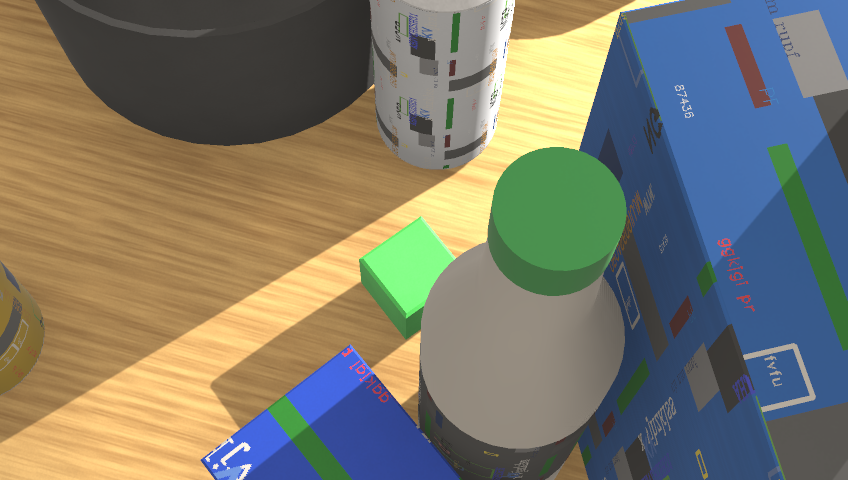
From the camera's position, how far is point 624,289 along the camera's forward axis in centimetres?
36.0

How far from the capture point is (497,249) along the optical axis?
0.910 feet

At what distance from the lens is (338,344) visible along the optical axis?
19.68 inches

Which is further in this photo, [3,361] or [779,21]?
[3,361]

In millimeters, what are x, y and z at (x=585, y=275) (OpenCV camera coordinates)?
(36, 8, 273)

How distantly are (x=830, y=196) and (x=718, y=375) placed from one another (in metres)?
0.049

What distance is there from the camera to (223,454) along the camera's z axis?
1.339 feet

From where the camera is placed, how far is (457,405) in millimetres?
350

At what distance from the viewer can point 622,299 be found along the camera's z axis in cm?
36.5

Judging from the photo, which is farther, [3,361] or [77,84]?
[77,84]

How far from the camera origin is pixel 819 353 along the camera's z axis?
0.272m

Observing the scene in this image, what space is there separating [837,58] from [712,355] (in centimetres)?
8.0

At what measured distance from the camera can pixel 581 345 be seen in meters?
0.324

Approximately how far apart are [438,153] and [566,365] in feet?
0.651

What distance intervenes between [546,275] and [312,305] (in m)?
0.247

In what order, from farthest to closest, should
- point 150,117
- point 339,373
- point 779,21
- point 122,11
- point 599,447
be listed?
point 122,11 > point 150,117 > point 599,447 > point 339,373 > point 779,21

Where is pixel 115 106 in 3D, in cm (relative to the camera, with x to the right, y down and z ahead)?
(-13.4, -5.8, 53.0)
